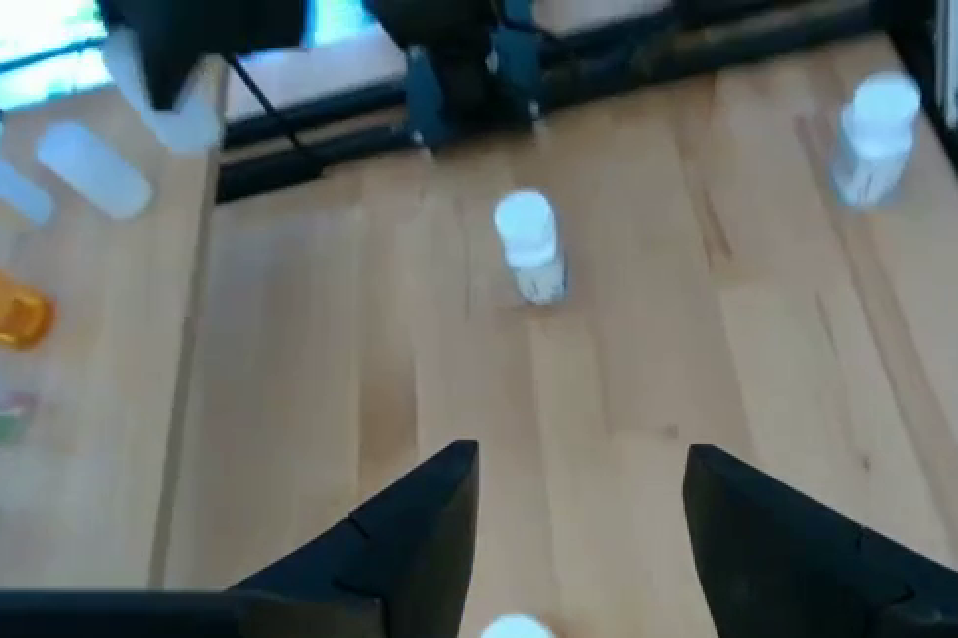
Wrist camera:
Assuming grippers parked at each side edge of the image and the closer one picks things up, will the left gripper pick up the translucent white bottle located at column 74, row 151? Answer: Yes.
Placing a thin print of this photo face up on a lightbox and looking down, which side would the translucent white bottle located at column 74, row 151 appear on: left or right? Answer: Left.
